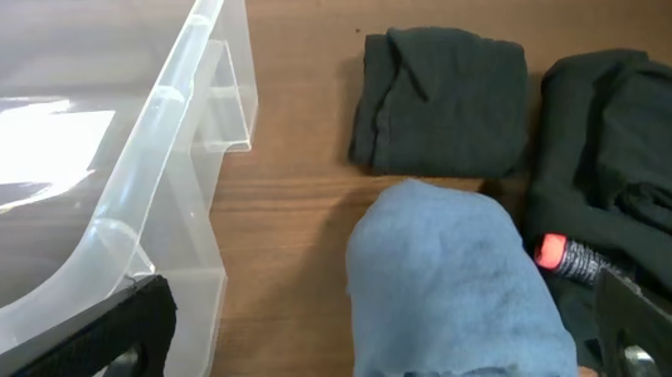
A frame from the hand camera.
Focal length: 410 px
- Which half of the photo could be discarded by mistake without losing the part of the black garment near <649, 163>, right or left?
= left
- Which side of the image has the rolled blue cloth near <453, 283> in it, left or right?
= right
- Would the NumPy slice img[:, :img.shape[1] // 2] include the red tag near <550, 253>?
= no
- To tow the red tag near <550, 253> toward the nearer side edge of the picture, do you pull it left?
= no
